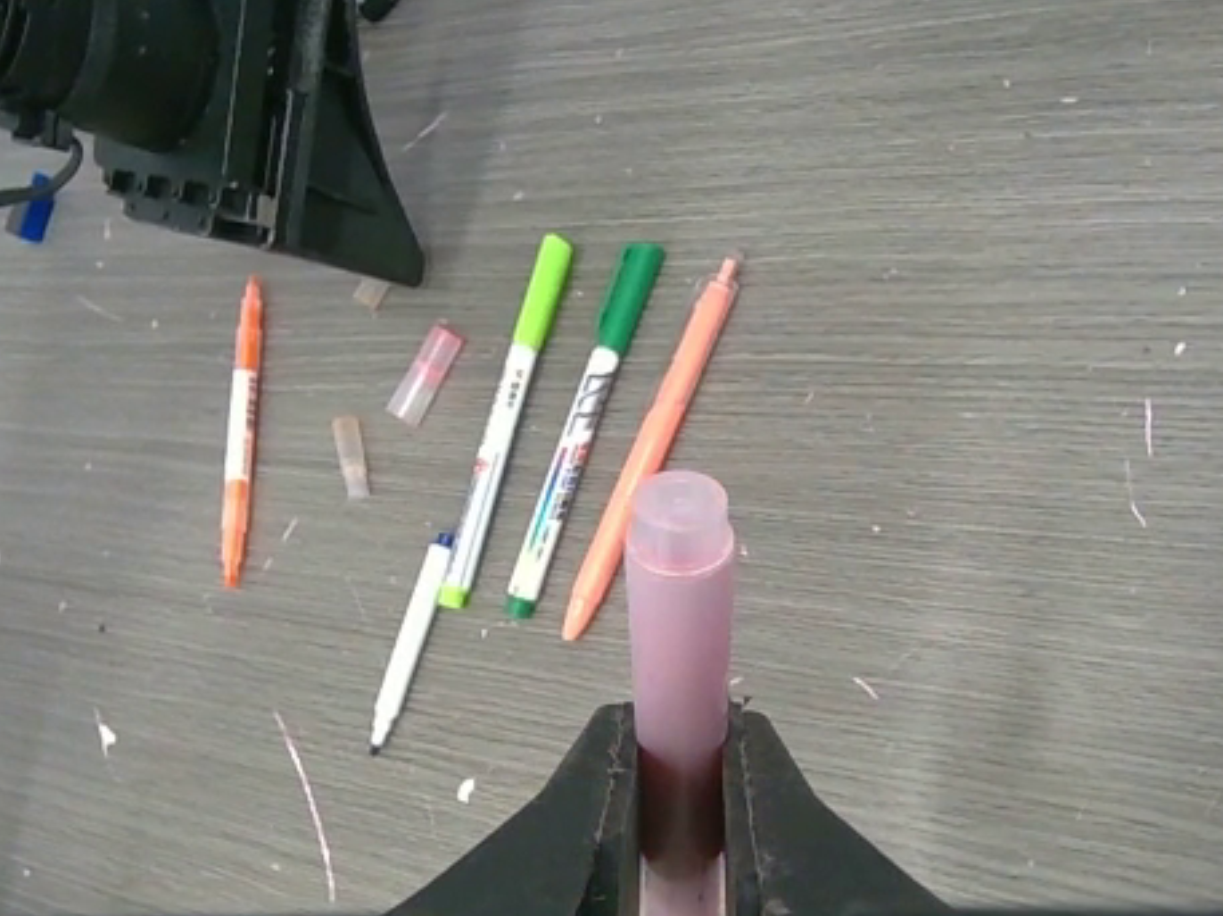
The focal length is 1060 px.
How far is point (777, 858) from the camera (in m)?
0.090
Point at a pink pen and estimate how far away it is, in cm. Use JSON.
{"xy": [681, 553], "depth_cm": 10.7}
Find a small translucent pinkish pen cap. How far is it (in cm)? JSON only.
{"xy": [434, 357], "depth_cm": 40.7}
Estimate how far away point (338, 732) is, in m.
0.406
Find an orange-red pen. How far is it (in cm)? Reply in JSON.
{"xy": [244, 384], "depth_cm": 44.3}
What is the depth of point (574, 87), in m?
0.407
